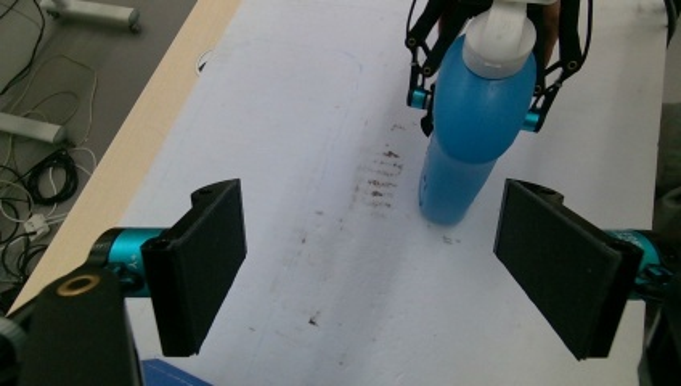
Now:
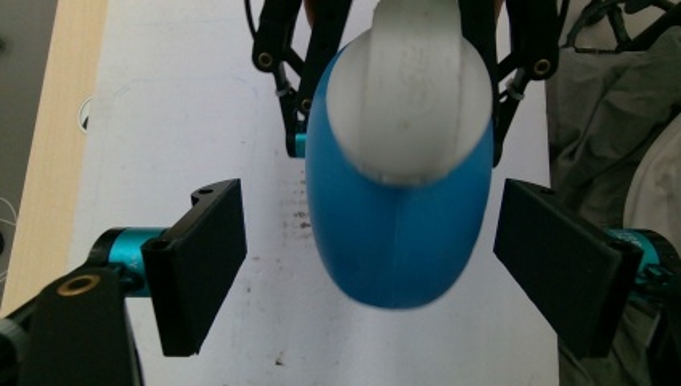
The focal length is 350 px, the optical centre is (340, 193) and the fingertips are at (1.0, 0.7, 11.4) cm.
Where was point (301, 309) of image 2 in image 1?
[350, 274]
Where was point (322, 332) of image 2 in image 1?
[366, 302]
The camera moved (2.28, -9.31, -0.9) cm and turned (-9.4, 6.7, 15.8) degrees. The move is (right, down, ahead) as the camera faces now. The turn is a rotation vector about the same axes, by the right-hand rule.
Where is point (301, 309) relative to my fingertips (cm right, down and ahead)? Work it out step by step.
Same point in image 1: (350, 274)
Lens distortion: small
With the camera's turn undone = (350, 274) rotated by (9.4, -6.7, -15.8) degrees = (323, 216)
Shift in y = 216 - 309 = -93 px
Pixels from centre = 216 - 193 = 23 px
Depth = (focal length * move down - pixels from centre * move ahead) / shift = (350 * (-9.31) - 23 * (-0.9)) / (-93) = (-3258.5 - (-20.7)) / (-93) = -3237.8 / (-93) = 34.8 cm
Right of the camera = (x - centre x) * depth / focal length = (301 - 340) * 34.8 / 350 = -3.9 cm
Down from the camera = (y - centre y) * depth / focal length = (309 - 193) * 34.8 / 350 = 11.5 cm
Offset = (right, down, depth) - fingertips = (-3.9, 11.5, 34.8) - (1.0, 0.7, 11.4) = (-4.9, 10.8, 23.4) cm
Between the fingers? no
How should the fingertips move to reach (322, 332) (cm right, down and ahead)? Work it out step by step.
Same point in image 1: (366, 302)
Lens distortion: small
With the camera's turn undone = (366, 302) rotated by (9.4, -6.7, -15.8) degrees = (345, 237)
Shift in y = 237 - 332 = -95 px
Pixels from centre = 237 - 193 = 44 px
Depth = (focal length * move down - pixels from centre * move ahead) / shift = (350 * (-9.31) - 44 * (-0.9)) / (-95) = (-3258.5 - (-39.6)) / (-95) = -3218.9 / (-95) = 33.9 cm
Right of the camera = (x - centre x) * depth / focal length = (322 - 340) * 33.9 / 350 = -1.7 cm
Down from the camera = (y - centre y) * depth / focal length = (332 - 193) * 33.9 / 350 = 13.5 cm
Offset = (right, down, depth) - fingertips = (-1.7, 13.5, 33.9) - (1.0, 0.7, 11.4) = (-2.7, 12.8, 22.5) cm
Between the fingers? no
